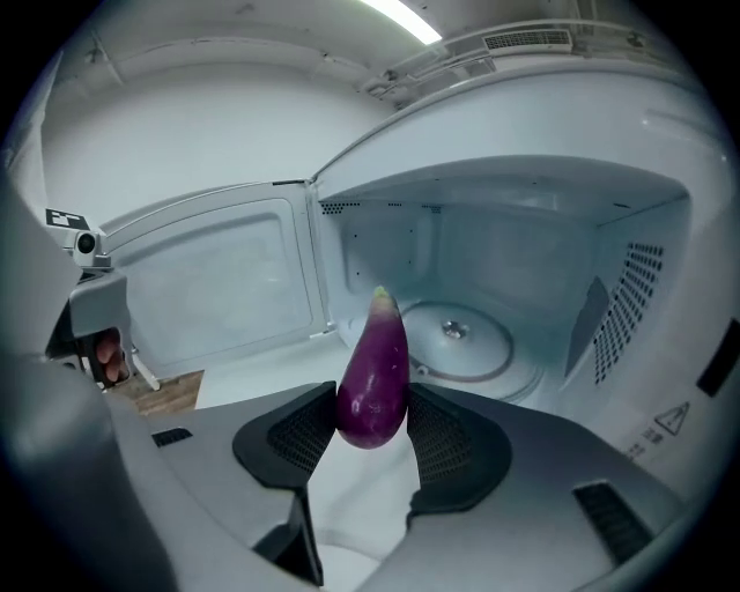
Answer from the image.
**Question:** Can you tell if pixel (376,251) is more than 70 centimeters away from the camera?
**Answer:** no

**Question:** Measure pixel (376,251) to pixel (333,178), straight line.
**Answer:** 16.0 centimeters

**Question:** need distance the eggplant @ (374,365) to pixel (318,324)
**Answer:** 21.2 centimeters

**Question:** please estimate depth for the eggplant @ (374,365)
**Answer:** 9.8 centimeters

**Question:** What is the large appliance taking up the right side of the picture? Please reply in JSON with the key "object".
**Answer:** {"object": "microwave oven"}

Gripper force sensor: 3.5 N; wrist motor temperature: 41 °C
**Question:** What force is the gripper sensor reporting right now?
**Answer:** The gripper force sensor is reporting 3.5 N.

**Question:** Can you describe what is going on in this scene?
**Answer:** A gripper with dark textured fingertips is holding a purple eggplant in front of an open white microwave. The microwave's door is swung out to the left, and its round turntable is visible inside. A bright ceiling light and a pale wall can be seen in the background.

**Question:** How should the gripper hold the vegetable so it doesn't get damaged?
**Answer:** Grip it gently but securely around its body, without squeezing hard enough to bruise the skin.

